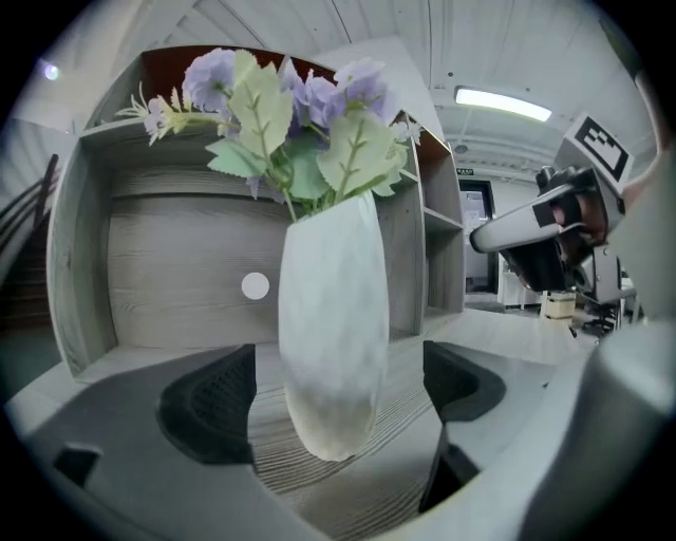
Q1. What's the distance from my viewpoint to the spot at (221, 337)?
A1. approximately 24.4 centimetres

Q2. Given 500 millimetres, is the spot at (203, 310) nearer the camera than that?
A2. yep

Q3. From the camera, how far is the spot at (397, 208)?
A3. approximately 35.6 centimetres

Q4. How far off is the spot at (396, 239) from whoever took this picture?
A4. approximately 36.5 centimetres

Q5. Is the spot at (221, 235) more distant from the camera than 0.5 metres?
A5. nope

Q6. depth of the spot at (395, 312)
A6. approximately 37.1 centimetres

